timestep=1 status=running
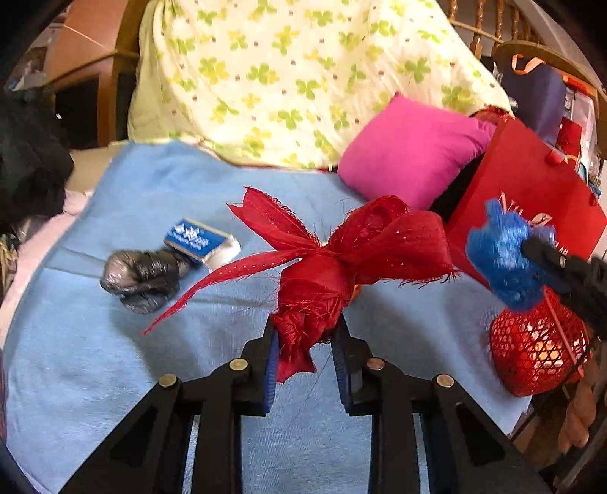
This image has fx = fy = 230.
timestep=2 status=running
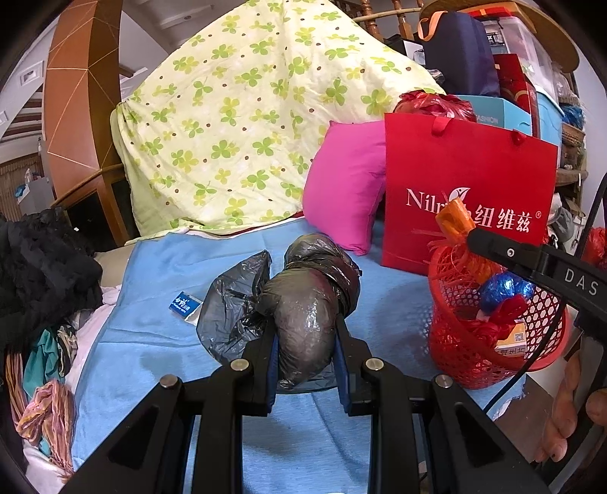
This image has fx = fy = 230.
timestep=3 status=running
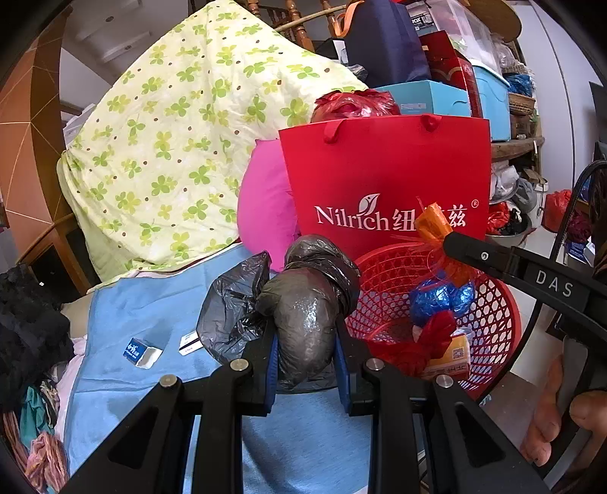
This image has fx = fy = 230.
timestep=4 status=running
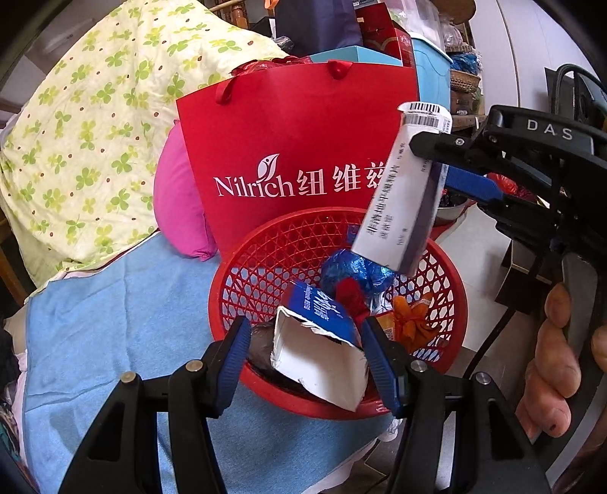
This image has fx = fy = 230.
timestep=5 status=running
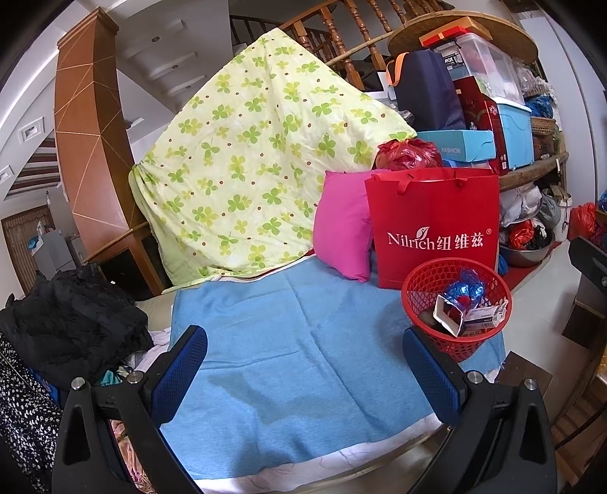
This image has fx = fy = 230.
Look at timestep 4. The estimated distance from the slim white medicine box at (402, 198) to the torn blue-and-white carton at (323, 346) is 10.1 cm.
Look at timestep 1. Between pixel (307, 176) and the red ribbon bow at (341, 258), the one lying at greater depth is pixel (307, 176).
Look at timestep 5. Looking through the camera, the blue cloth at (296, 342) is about 58.5 cm away.
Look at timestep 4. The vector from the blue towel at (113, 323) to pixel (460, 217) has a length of 167.3 cm.
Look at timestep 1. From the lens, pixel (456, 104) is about 45.9 cm away.
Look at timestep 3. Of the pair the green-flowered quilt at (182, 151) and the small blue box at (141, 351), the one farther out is the green-flowered quilt.
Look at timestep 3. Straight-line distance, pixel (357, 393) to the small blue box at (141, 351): 51.5 cm.
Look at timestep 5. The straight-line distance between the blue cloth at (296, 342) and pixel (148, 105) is 415.1 cm.
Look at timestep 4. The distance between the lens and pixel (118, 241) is 69.0 cm.
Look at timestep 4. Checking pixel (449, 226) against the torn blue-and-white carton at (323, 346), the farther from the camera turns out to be pixel (449, 226).
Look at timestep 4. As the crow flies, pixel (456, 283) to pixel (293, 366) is 16.7 cm.
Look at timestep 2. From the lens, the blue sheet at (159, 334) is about 42.1 cm away.
